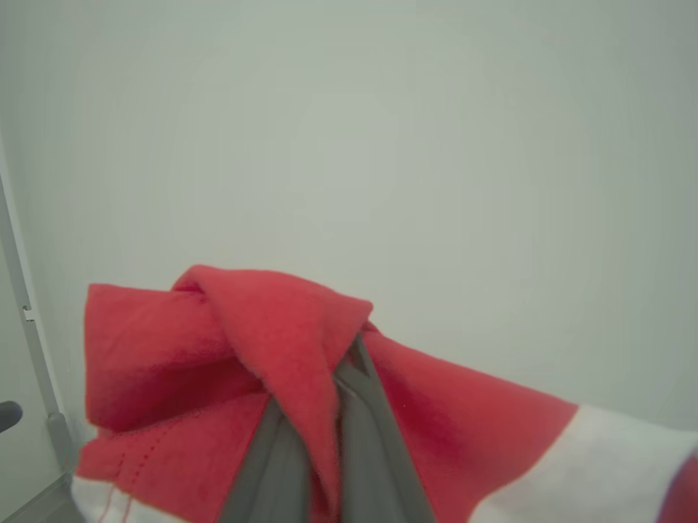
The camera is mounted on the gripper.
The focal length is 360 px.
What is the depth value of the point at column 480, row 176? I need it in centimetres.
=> It's 54.3 cm away.
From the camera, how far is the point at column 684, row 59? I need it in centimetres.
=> I'd estimate 46.3 cm.
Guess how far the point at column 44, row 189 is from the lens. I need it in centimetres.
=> Roughly 72.6 cm from the viewpoint.
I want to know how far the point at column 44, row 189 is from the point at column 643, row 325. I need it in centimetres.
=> Looks like 112.3 cm.
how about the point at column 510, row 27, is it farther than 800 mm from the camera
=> no
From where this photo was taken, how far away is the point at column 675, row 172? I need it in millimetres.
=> I'd say 487 mm.
